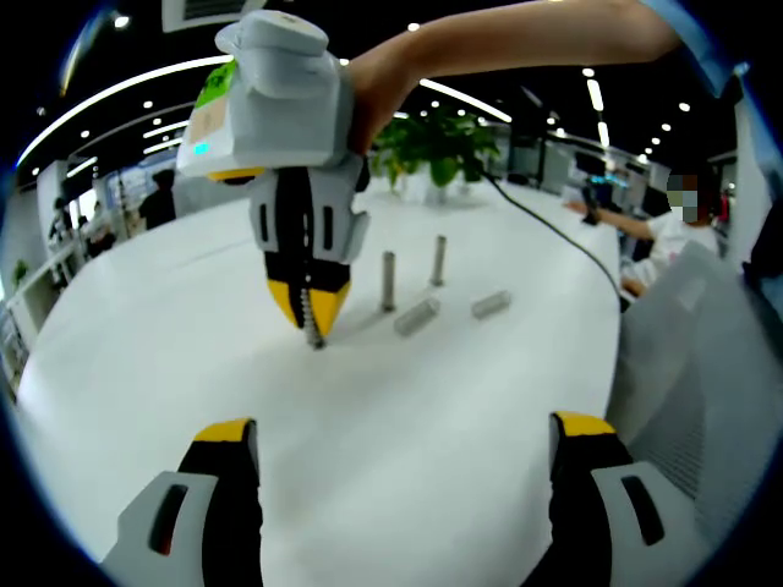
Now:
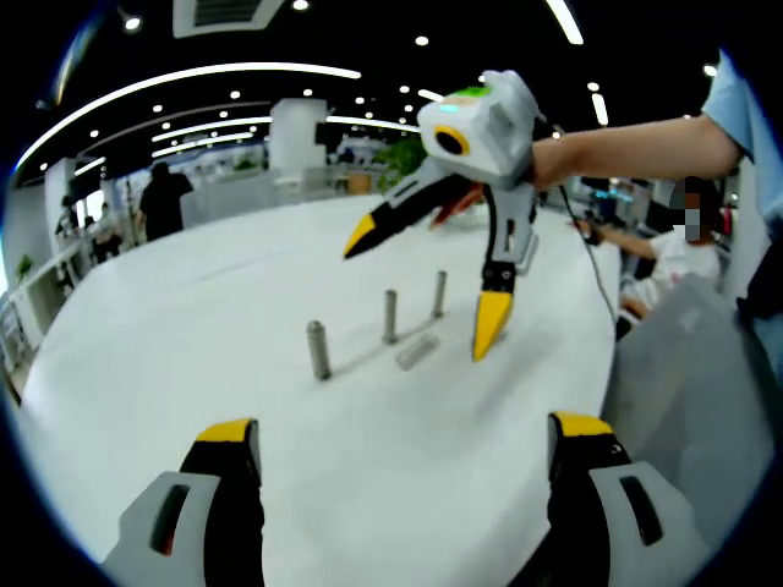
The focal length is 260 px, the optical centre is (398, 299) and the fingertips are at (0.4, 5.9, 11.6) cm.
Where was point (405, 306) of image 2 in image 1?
[403, 272]
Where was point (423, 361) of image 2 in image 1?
[423, 328]
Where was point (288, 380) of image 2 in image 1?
[282, 354]
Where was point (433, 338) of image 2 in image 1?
[434, 304]
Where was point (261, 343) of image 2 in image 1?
[254, 317]
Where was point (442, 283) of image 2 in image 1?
[441, 250]
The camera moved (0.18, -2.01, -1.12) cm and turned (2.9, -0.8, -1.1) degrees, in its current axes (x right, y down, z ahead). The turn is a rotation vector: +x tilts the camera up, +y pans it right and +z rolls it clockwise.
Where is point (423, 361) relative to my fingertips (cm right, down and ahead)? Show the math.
Match in image 1: (423, 328)
Lens distortion: too large to triangulate
Depth by eye: about 24.8 cm
Right of the camera: about 2.4 cm
Down from the camera: about 6.1 cm
Offset = (right, down, depth) - fingertips = (2.4, 6.1, 24.8) - (0.4, 5.9, 11.6) = (2.0, 0.2, 13.2) cm
Is that point where the fingertips would close? no
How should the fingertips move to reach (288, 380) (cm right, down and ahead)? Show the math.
Match in image 1: (282, 354)
Lens distortion: too large to triangulate
Depth by eye: about 21.3 cm
Right of the camera: about -10.1 cm
Down from the camera: about 7.4 cm
Offset = (right, down, depth) - fingertips = (-10.1, 7.4, 21.3) - (0.4, 5.9, 11.6) = (-10.5, 1.5, 9.7) cm
Is that point where the fingertips would close? no
